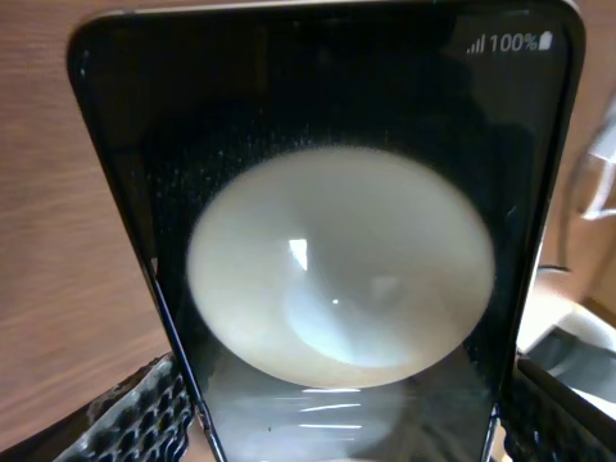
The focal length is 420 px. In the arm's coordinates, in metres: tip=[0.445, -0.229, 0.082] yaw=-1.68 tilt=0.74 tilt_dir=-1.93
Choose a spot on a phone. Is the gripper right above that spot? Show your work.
Phone: at (218, 87)
Where the gripper would land: (350, 379)
Error right in the image ~ -0.012 m
Error up in the image ~ 0.064 m
Image right, in the arm's axes = (cos(yaw), sin(yaw)) = (cos(-1.68), sin(-1.68)) = (-0.109, -0.994)
Image up, in the arm's axes = (-sin(yaw), cos(yaw)) = (0.994, -0.109)
Move = error right * image right + error up * image up = -0.012 * (-0.109, -0.994) + 0.064 * (0.994, -0.109) = (0.065, 0.005) m
Target = tip + move = (0.445, -0.229) + (0.065, 0.005) = (0.510, -0.224) m
Length of the move = sqrt(0.065**2 + 0.005**2) = 0.065 m
Lined up (within 0.02 m)? 0.065 >= 0.02, so no
